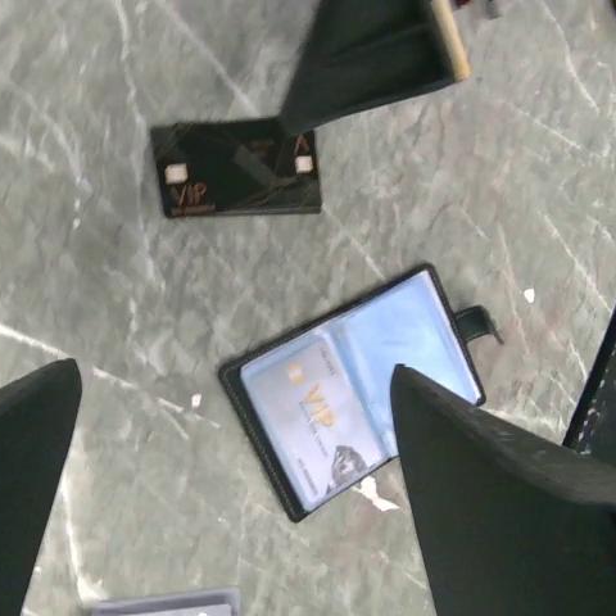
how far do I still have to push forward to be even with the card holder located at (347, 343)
12.1 centimetres

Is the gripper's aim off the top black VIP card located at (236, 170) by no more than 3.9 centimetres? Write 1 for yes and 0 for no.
0

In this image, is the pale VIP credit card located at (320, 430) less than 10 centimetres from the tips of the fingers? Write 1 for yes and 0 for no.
0

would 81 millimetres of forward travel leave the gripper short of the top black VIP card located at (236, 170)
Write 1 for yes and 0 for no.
1

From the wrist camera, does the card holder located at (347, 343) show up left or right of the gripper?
Right

